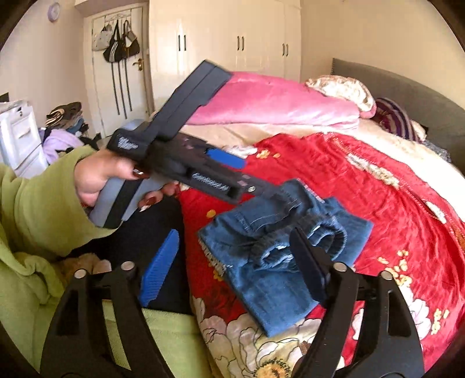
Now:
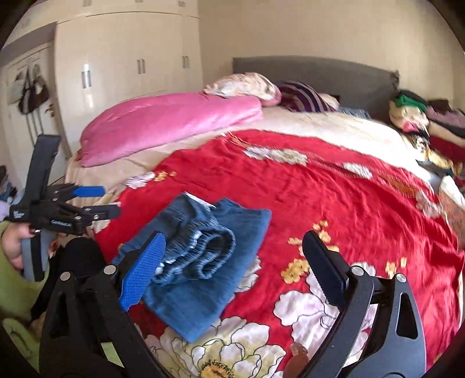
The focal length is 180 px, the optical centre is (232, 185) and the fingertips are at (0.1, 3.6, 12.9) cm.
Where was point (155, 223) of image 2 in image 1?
[262, 201]
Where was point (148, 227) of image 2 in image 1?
[253, 203]
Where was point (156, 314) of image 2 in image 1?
[242, 298]
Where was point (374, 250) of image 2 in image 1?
[433, 293]
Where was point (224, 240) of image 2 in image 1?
[333, 239]
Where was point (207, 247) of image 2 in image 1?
[319, 243]
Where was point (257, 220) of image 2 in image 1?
[362, 229]
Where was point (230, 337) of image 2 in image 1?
[308, 339]
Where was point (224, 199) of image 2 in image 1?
[332, 198]
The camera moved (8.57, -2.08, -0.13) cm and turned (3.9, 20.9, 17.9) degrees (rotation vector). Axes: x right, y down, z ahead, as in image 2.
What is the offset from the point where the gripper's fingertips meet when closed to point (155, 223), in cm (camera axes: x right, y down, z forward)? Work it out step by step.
Match in image 1: (262, 201)
Lens distortion: too large to triangulate
Depth: about 28.6 cm
Right of the camera: about -13.3 cm
Down from the camera: about 6.5 cm
From the fingertips = (right, down, depth) - fingertips = (-13.3, 6.5, 28.6) - (0.1, 3.6, 12.9) = (-13.4, 2.9, 15.7) cm
Between the fingers? no
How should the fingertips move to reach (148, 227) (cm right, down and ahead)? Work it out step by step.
Match in image 1: (253, 203)
Lens distortion: too large to triangulate
Depth: about 27.8 cm
Right of the camera: about -14.3 cm
Down from the camera: about 7.2 cm
From the fingertips = (right, down, depth) - fingertips = (-14.3, 7.2, 27.8) - (0.1, 3.6, 12.9) = (-14.4, 3.6, 14.9) cm
Between the fingers? no
